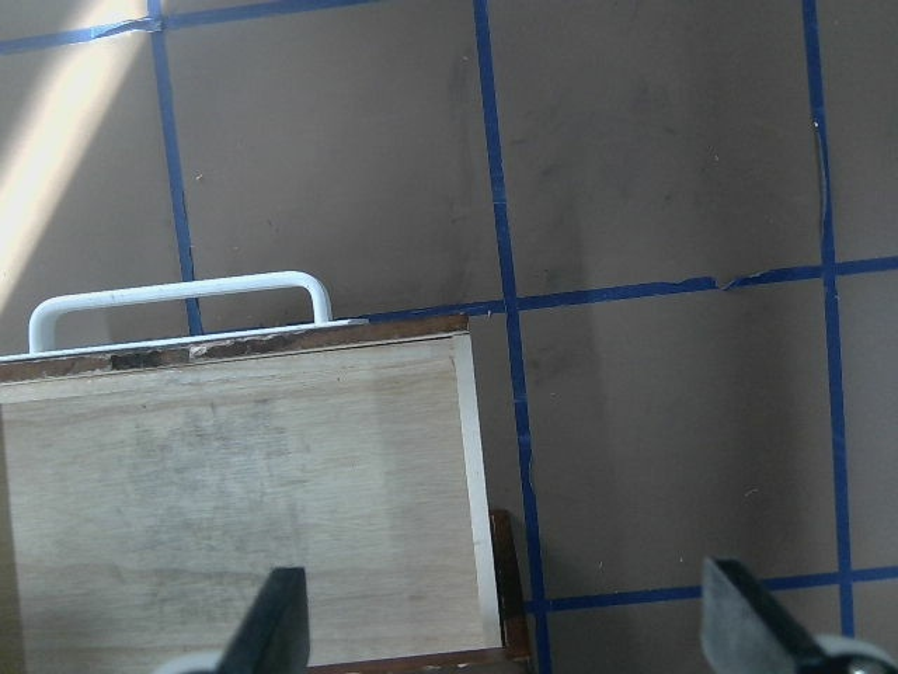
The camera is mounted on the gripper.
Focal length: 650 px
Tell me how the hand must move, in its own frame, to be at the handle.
Left 9.4 inches; up 1.7 inches; forward 7.8 inches.
